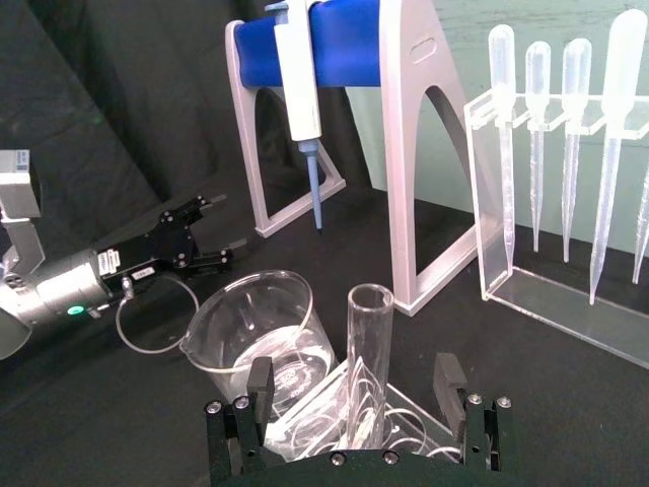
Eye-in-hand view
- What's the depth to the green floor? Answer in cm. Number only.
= Not in frame.
- How much distance separates the camera from the test tube? Answer in cm. Number only.
= 15.8
- Nearer to camera: the surface at [394, 65], or the surface at [368, 202]?
= surface at [394, 65]
